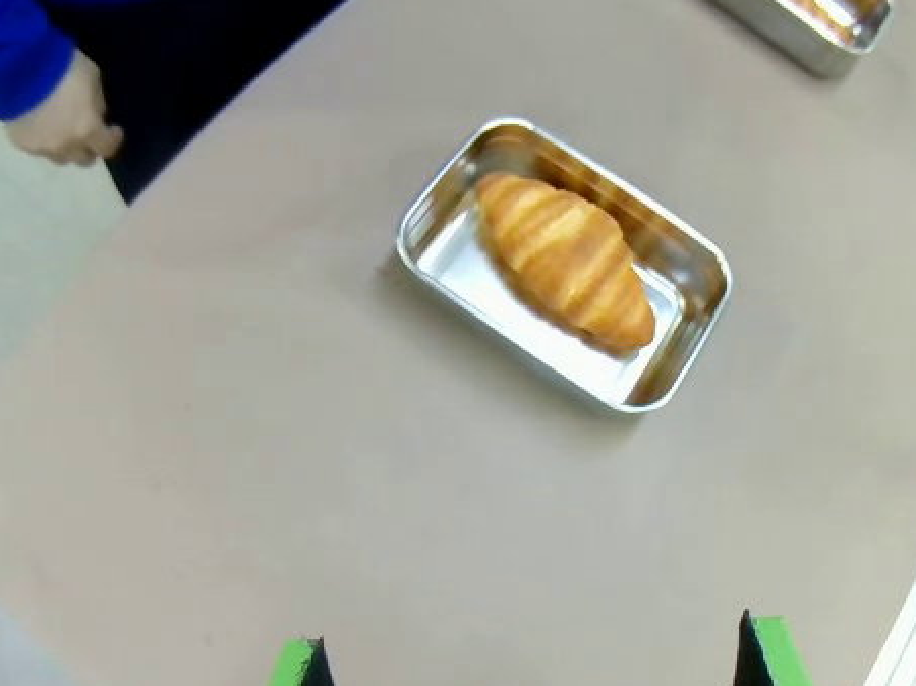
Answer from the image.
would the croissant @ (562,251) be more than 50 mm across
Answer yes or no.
yes
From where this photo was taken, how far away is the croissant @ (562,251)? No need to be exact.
The croissant @ (562,251) sits about 44 cm away.
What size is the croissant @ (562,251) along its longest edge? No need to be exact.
around 14 cm
